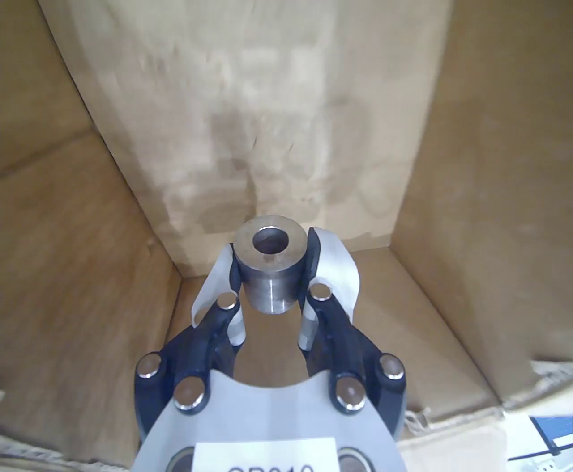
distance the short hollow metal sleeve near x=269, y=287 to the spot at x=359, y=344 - 4.8 cm
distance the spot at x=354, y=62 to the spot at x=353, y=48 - 0.8 cm
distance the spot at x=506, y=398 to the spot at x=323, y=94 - 22.6 cm
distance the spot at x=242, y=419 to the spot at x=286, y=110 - 15.9 cm
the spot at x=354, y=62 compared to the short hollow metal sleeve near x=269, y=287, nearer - the short hollow metal sleeve near x=269, y=287
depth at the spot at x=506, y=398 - 12.1 cm
